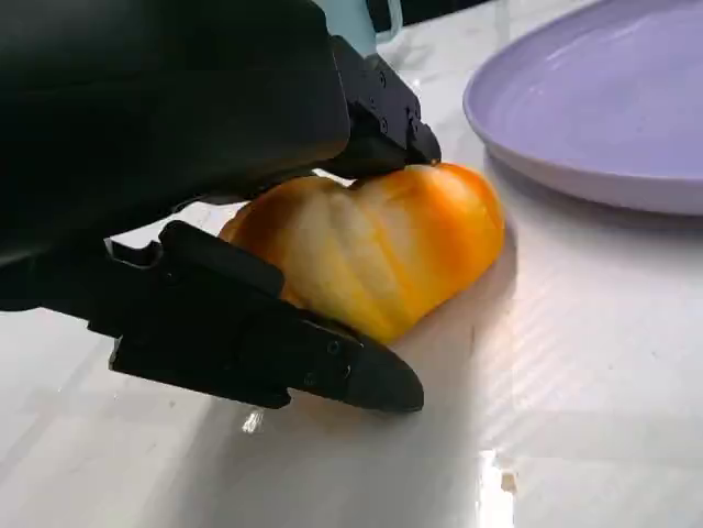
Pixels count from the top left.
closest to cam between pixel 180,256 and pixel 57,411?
pixel 180,256
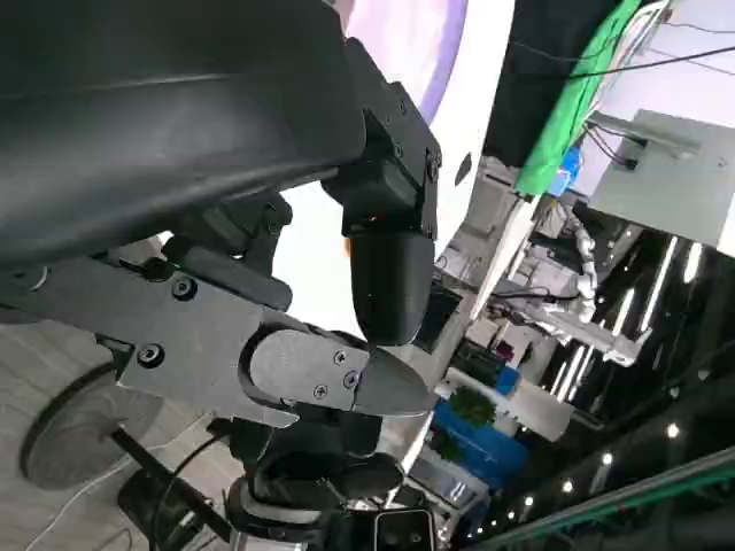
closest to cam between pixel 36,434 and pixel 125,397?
pixel 36,434
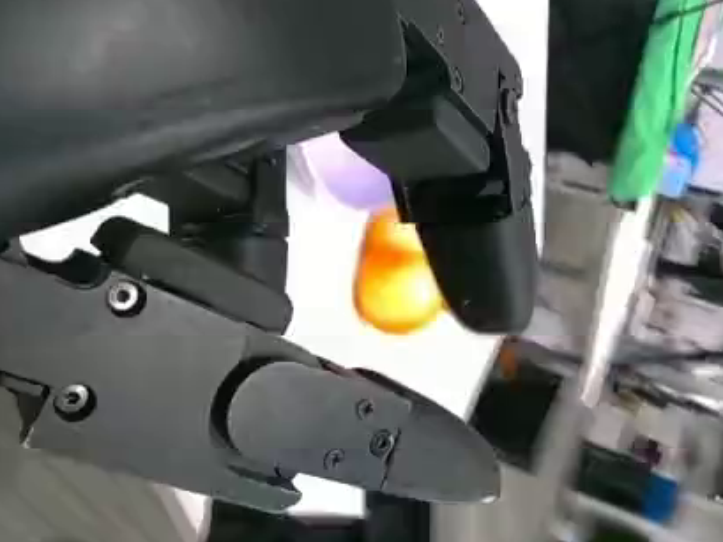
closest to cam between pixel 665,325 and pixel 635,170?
pixel 635,170
